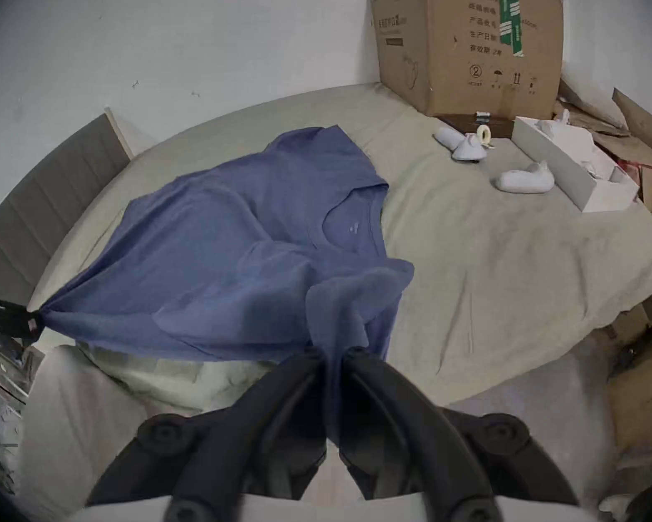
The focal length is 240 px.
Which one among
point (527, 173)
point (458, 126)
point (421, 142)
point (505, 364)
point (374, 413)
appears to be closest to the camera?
point (374, 413)

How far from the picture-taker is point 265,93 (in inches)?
37.33

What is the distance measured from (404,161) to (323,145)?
0.170 meters

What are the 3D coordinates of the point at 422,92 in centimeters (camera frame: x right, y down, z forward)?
(27.9, -47.9, 52.7)

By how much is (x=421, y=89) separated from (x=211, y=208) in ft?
2.118

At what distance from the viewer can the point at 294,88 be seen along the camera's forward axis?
938mm

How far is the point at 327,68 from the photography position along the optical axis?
0.871 meters

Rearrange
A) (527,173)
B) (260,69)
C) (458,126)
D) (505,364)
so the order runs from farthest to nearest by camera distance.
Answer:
1. (260,69)
2. (458,126)
3. (527,173)
4. (505,364)

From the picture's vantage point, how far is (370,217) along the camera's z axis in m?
0.306

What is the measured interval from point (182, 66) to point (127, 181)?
648 mm

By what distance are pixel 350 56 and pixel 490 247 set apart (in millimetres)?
1109

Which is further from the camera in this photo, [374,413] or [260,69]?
[260,69]

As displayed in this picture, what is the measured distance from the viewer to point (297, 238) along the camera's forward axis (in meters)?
0.303

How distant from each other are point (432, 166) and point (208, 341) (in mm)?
430

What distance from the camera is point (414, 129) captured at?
480mm

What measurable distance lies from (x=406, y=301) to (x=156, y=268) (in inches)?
14.34

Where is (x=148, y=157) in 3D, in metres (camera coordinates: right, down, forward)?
(-0.863, -0.475, 0.856)

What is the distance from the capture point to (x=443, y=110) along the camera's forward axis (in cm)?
52.2

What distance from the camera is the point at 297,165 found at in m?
0.412

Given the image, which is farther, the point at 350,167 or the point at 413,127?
the point at 413,127

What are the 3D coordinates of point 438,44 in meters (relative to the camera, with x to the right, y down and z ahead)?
(0.283, -0.534, 0.375)

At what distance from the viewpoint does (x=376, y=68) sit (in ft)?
2.860

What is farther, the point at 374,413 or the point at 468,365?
the point at 468,365
